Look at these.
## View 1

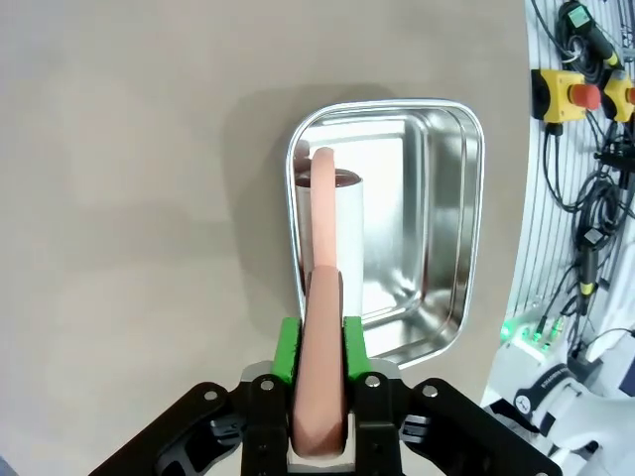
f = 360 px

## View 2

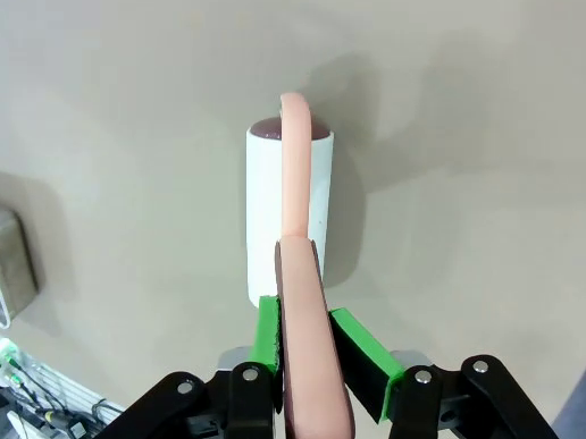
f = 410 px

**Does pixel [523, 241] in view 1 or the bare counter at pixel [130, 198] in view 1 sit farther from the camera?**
Pixel [523, 241] in view 1

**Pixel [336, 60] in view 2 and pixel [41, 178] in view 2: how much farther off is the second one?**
11.7cm

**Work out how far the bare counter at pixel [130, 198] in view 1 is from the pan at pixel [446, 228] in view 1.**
21.8cm

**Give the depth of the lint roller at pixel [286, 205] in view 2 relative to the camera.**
17.3cm

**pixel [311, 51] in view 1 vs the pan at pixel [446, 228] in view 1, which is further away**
The pan at pixel [446, 228] in view 1

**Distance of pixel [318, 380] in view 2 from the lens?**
10.9cm

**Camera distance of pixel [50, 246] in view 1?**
19.3cm

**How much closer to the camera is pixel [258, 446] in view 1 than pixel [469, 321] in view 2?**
16.6cm

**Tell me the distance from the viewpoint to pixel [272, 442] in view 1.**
8.1cm

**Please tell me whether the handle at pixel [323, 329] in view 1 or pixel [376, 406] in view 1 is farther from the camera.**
The handle at pixel [323, 329] in view 1

